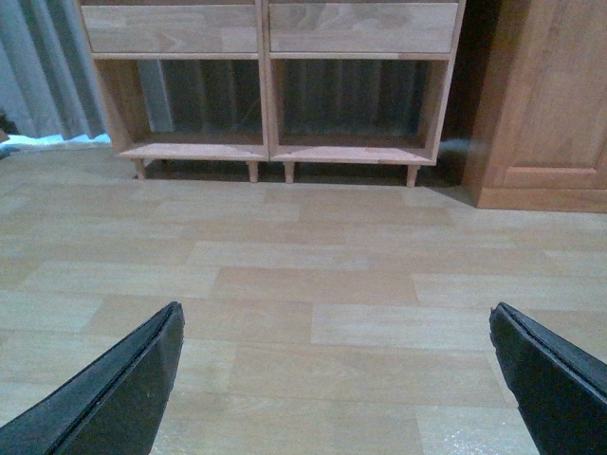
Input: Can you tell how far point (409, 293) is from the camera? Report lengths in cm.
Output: Looks like 89.1 cm.
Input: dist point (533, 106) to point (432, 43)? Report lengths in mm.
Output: roughly 353 mm
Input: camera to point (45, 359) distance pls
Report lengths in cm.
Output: It's roughly 72.5 cm from the lens.
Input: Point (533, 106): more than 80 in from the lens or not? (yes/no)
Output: no
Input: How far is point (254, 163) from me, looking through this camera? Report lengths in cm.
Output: Somewhere near 142.5 cm.
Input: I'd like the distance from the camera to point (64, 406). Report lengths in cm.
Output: The depth is 6.5 cm.
